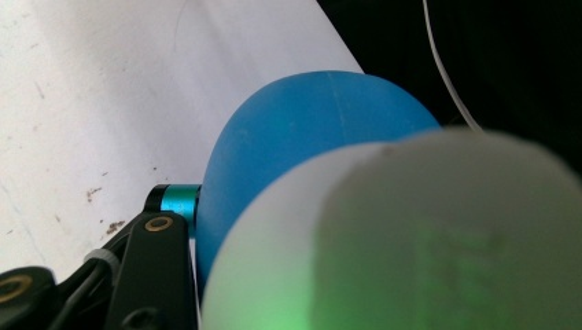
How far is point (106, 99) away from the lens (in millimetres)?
245

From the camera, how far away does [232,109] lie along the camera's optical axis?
24.5 centimetres

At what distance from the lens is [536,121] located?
29.0 centimetres

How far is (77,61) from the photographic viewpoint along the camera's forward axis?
24.8 centimetres

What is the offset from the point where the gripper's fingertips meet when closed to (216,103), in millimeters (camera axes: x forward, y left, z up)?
(131, 71, 58)

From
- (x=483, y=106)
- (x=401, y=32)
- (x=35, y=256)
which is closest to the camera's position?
(x=35, y=256)

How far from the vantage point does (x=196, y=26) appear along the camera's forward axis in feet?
0.819

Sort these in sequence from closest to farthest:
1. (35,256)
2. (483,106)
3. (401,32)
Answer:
1. (35,256)
2. (483,106)
3. (401,32)

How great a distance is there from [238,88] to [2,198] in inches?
8.30

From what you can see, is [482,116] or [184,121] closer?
[184,121]

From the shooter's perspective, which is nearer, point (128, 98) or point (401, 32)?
point (128, 98)

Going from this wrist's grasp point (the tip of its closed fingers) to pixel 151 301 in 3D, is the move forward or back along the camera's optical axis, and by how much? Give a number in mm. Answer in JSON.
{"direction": "back", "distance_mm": 57}

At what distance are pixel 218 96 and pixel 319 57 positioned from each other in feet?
0.293

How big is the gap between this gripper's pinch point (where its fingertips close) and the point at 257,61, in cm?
16.8

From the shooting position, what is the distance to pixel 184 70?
24.7 centimetres

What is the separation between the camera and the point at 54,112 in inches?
9.63

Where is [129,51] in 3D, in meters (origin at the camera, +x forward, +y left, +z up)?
(0.248, 0.135, 0.095)

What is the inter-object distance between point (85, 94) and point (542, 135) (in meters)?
0.422

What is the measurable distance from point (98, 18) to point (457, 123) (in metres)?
0.386

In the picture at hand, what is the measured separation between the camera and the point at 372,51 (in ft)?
1.235

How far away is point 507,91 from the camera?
0.974ft

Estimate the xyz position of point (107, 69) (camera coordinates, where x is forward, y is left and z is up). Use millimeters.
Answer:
(247, 153, 80)

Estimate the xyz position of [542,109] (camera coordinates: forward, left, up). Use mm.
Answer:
(280, -239, 53)

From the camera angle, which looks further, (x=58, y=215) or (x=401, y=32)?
(x=401, y=32)

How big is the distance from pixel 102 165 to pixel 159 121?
0.059 meters

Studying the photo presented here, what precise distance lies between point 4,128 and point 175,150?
5.61 inches

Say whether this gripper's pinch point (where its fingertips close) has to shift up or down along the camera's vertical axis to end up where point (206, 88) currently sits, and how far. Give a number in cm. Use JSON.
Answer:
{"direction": "up", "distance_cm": 7.0}
